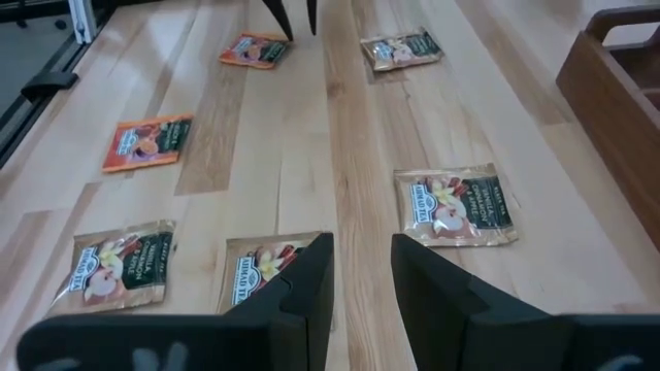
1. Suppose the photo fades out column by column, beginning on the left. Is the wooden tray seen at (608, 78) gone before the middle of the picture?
No
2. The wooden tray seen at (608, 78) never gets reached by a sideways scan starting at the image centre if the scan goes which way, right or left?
Left
